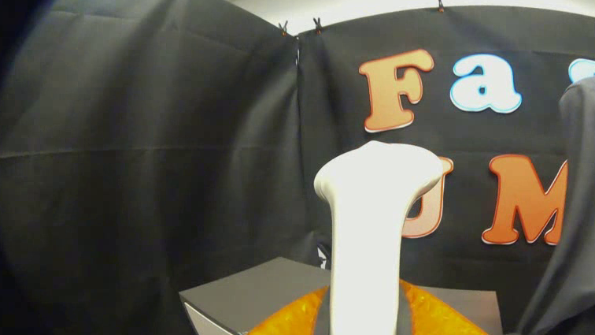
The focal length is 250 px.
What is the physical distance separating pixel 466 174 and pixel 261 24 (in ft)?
3.143

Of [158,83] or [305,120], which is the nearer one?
[158,83]

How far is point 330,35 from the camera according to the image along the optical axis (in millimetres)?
957

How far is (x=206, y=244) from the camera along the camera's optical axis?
718 mm

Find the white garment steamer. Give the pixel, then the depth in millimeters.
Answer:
(367, 264), 108 millimeters

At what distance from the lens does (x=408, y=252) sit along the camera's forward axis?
0.769m

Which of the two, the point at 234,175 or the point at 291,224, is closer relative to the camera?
the point at 234,175

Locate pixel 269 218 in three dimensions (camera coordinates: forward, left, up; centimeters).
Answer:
(91.2, 10.8, -21.1)

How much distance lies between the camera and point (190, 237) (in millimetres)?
678

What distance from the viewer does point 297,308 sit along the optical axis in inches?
4.18

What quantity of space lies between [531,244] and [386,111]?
718 millimetres

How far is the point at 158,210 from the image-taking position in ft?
1.974

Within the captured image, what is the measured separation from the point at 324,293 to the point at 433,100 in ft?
2.639

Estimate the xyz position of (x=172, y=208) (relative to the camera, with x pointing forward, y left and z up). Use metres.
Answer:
(0.638, 0.357, -0.123)

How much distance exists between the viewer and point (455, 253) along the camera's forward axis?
0.652 metres

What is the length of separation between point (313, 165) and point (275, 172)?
16.8 centimetres

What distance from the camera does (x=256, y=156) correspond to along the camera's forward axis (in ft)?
2.883

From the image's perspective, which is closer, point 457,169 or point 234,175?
point 457,169
